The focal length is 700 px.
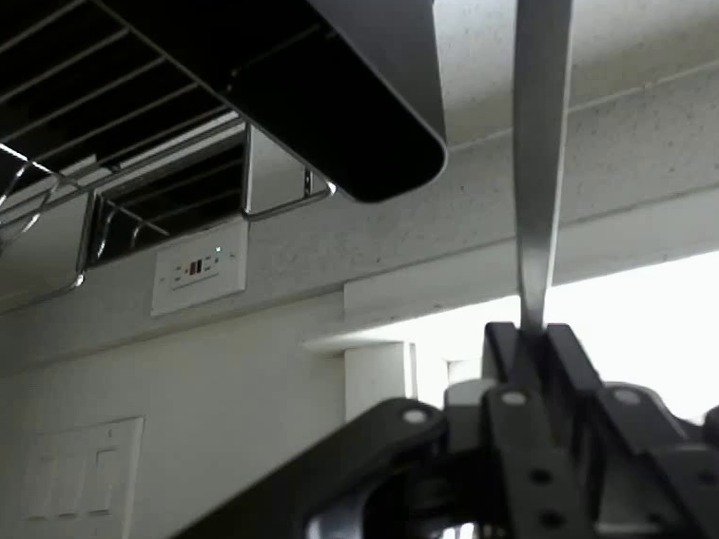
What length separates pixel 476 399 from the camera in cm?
13.4

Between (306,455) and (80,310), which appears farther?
(80,310)

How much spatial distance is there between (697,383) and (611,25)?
27.6 centimetres

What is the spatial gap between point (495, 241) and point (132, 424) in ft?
1.38

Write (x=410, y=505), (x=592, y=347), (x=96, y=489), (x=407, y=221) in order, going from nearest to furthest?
(x=410, y=505) → (x=592, y=347) → (x=407, y=221) → (x=96, y=489)

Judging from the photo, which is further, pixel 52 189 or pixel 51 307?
pixel 51 307

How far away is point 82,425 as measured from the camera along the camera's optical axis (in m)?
0.77

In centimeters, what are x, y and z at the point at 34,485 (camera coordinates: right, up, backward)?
(-35.1, -23.5, -77.2)

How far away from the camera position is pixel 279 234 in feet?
2.29

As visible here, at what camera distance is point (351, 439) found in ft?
0.37

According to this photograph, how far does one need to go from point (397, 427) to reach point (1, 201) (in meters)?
0.51

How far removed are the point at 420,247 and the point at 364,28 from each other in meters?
0.35

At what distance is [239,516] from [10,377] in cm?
87.0

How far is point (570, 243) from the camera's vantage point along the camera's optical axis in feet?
1.76

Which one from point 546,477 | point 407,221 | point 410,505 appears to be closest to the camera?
point 546,477

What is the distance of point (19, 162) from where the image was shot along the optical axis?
49.4 centimetres

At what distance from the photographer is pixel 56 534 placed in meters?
0.73

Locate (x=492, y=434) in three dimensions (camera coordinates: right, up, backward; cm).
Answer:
(2.2, -2.7, -11.1)

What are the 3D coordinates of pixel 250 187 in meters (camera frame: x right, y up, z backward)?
(-0.065, 0.049, -0.425)

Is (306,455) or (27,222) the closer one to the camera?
(306,455)

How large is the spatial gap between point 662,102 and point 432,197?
20.2 cm

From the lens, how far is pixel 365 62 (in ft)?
0.85

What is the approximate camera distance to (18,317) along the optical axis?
2.911ft
